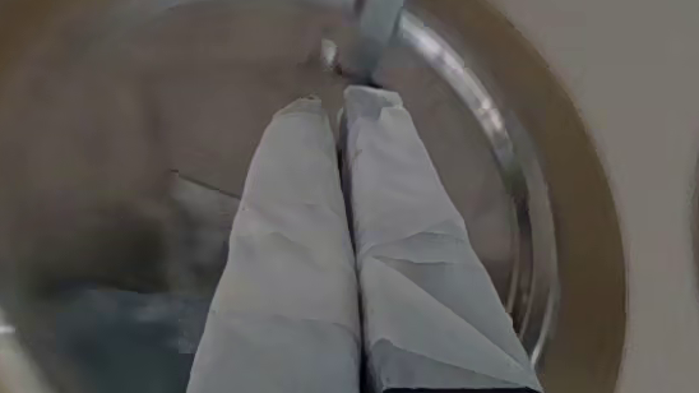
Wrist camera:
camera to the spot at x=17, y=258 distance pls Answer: Approximately 0.298 m.
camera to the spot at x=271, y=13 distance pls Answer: Approximately 0.366 m.
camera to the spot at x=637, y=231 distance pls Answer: Approximately 0.386 m.
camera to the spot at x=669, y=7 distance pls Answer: Approximately 0.438 m.
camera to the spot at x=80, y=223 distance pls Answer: Approximately 0.310 m.
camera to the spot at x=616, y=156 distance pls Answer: Approximately 0.397 m.
